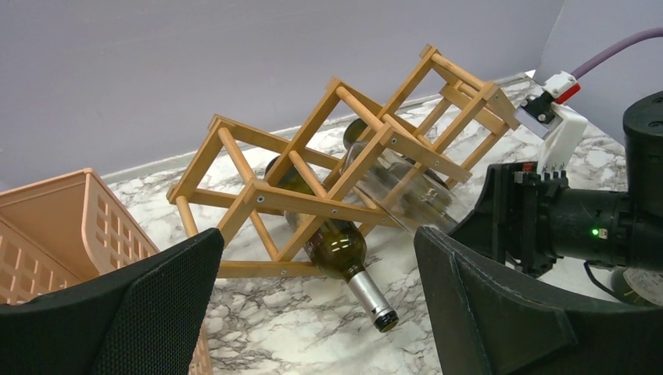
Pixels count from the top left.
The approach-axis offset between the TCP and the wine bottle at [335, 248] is 13.5 centimetres.
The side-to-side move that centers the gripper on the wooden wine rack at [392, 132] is 6.9 centimetres right.
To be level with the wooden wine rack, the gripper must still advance 18.9 centimetres.
